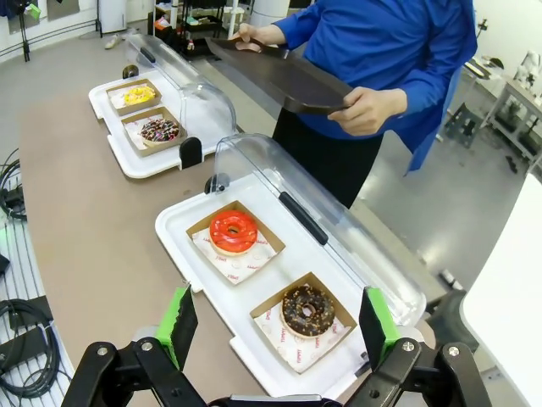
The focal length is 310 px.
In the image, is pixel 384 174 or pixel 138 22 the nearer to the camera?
pixel 384 174

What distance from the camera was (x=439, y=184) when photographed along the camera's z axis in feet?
7.915

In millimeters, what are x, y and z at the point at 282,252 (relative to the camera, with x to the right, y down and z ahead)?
(21, 82, 588)

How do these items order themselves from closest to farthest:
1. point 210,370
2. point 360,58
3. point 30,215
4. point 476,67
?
point 210,370
point 30,215
point 360,58
point 476,67

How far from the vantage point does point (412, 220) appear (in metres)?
2.062

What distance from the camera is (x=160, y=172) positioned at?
2.187 feet

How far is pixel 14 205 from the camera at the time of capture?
66.8 cm

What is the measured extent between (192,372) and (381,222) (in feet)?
5.871

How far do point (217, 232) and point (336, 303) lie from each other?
0.249m

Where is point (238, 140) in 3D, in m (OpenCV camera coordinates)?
(-0.056, -0.116, 0.506)

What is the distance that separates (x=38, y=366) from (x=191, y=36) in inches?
122.32

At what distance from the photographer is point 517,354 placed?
1.751 ft

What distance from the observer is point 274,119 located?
242.6 cm

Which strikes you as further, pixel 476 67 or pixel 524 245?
pixel 476 67

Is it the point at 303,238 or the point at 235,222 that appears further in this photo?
the point at 303,238

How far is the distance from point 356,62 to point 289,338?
0.622 metres

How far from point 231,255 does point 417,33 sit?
0.629 metres

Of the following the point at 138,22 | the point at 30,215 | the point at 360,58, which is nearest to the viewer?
the point at 30,215

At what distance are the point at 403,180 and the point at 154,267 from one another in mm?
2243

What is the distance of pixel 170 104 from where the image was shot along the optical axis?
823mm

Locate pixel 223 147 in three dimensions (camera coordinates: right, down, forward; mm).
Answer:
(-82, -108, 518)

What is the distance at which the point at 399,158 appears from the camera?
249.4cm

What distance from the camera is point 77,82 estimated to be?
7.385ft
